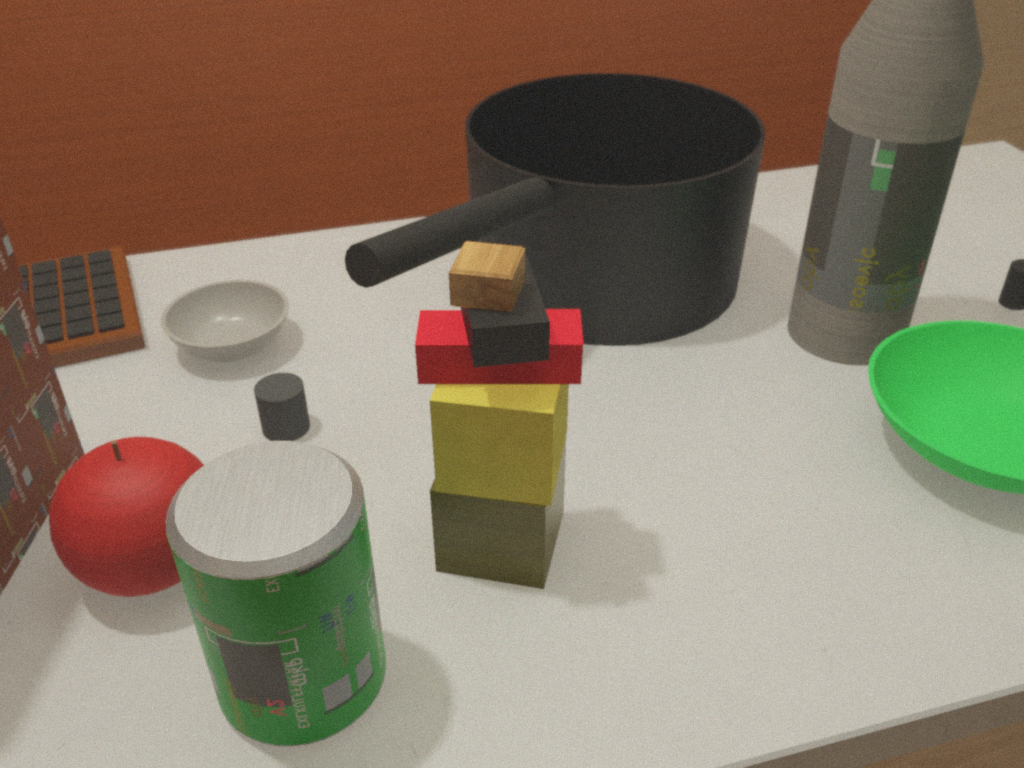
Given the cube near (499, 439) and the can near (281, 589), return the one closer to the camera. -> can
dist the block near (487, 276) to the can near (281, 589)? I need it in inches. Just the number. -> 5.6
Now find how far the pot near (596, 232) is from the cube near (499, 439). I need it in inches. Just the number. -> 8.3
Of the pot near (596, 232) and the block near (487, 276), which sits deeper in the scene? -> pot
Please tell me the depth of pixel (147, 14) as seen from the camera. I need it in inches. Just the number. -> 32.9
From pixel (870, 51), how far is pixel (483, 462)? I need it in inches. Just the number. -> 12.2
